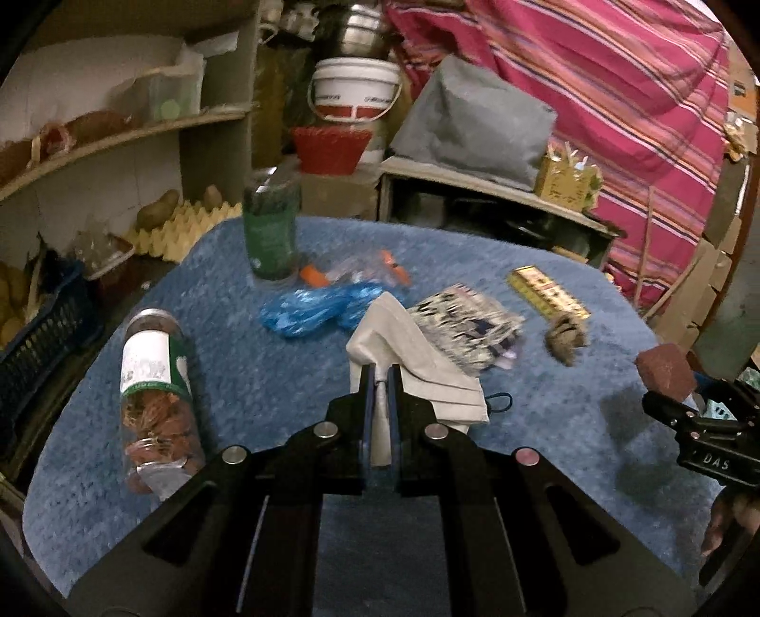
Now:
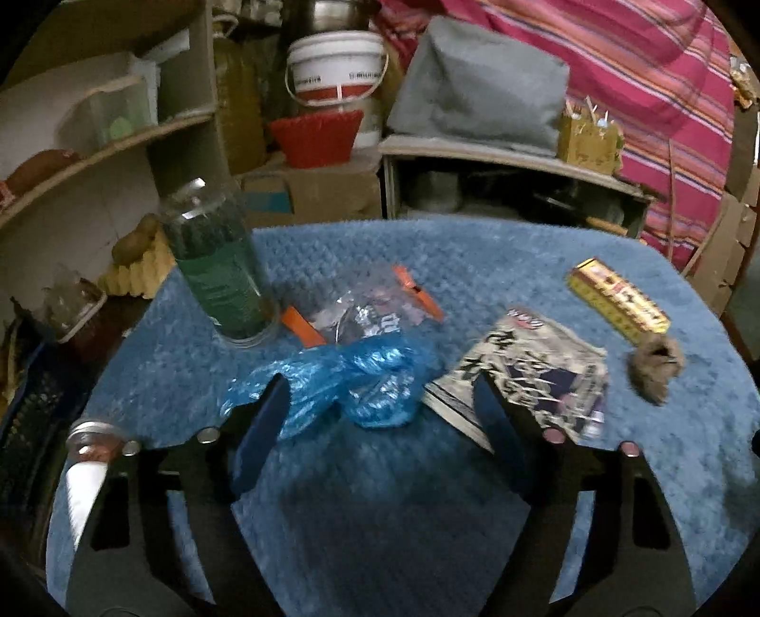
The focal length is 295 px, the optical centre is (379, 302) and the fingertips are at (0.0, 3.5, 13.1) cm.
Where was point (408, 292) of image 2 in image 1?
[389, 267]
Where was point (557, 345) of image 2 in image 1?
[485, 307]
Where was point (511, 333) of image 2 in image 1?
[453, 295]
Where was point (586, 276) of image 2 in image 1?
[522, 276]
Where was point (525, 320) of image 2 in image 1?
[465, 290]
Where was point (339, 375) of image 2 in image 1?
[341, 297]
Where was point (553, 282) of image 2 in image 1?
[496, 278]
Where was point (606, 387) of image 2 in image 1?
[518, 338]
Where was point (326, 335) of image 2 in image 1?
[331, 284]
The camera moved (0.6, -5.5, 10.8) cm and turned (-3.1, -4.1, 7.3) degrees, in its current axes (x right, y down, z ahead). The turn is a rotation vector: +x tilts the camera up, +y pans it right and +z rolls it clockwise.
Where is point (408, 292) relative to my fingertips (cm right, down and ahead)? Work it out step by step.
Match in image 1: (389, 267)
Lens distortion: small
Without the rotation = (389, 267) rotated by (3.1, 4.1, -7.3) degrees = (405, 248)
Parallax in y = 248 - 292 = -44 px
Pixels from centre = 248 - 302 = -54 px
Depth = (focal length · move down - pixels from centre · move ahead) / parallax = (295 · (-5.5) - (-54) · 10.8) / (-44) = (-1622.5 - (-583.2)) / (-44) = -1039.3 / (-44) = 23.6 cm
Right of the camera = (x - centre x) · depth / focal length = (408 - 379) · 23.6 / 295 = 2.3 cm
Down from the camera = (y - centre y) · depth / focal length = (292 - 302) · 23.6 / 295 = -0.8 cm
Offset = (right, down, depth) - fingertips = (2.3, -0.8, 23.6) - (0.0, 3.5, 13.1) = (2.3, -4.3, 10.5) cm
Between the fingers? no
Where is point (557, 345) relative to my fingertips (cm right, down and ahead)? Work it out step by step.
Match in image 1: (485, 307)
Lens distortion: too large to triangulate
Depth by eye ≈ 17.4 cm
Right of the camera ≈ 12.2 cm
Down from the camera ≈ 3.0 cm
Offset = (right, down, depth) - fingertips = (12.2, 3.0, 17.4) - (0.0, 3.5, 13.1) = (12.2, -0.5, 4.3) cm
Between the fingers? no
